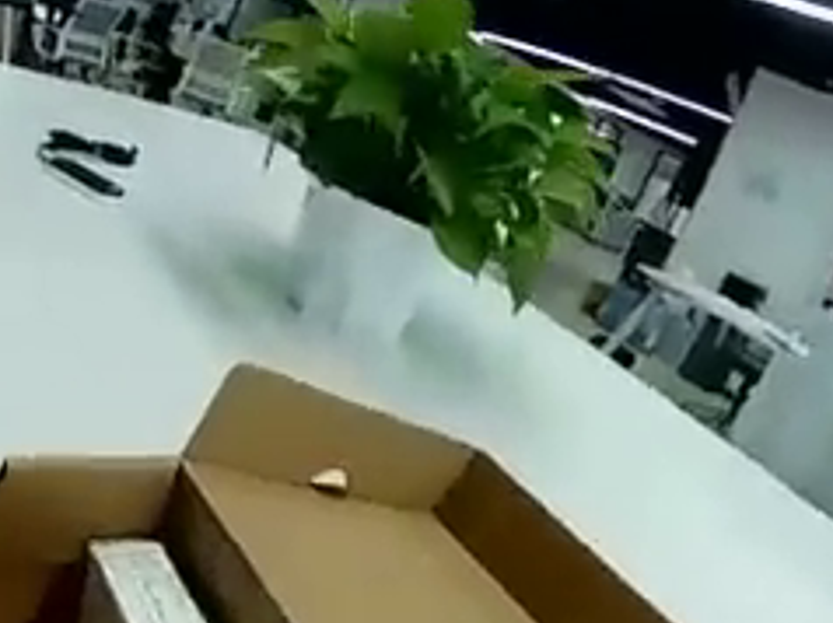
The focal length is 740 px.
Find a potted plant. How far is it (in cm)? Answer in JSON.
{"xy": [435, 141], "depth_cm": 61.2}
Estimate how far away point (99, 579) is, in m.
0.212
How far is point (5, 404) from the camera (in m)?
0.372
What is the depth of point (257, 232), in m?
0.927
